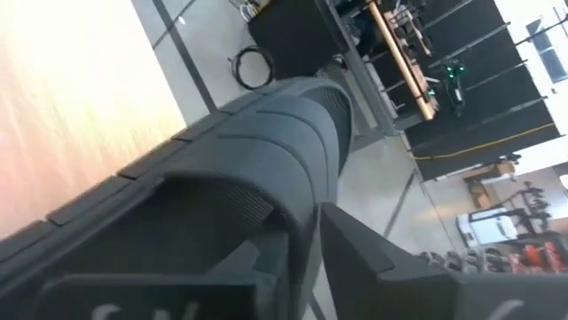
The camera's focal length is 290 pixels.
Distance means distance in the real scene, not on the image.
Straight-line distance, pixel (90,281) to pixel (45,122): 15 cm.
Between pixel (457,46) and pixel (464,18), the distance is 29 cm.
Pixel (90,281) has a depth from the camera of 3 cm.
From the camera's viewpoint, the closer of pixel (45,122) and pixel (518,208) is pixel (45,122).
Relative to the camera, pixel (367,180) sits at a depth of 309 cm.
